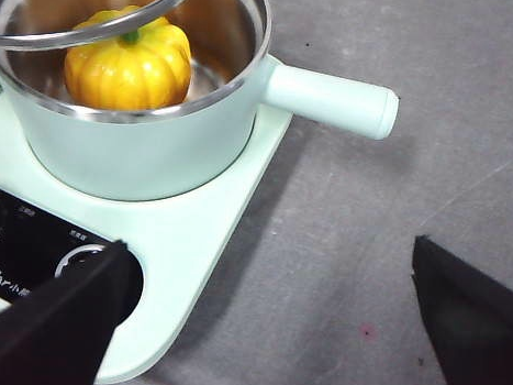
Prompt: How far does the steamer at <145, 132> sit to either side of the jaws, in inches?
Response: 2.5 in left

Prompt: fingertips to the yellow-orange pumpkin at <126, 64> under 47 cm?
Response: yep

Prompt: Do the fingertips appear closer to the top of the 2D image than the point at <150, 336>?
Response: yep

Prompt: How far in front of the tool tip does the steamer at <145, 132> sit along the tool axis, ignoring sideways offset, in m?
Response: 0.129 m

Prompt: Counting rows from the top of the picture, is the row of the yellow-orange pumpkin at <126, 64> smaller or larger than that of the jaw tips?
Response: smaller

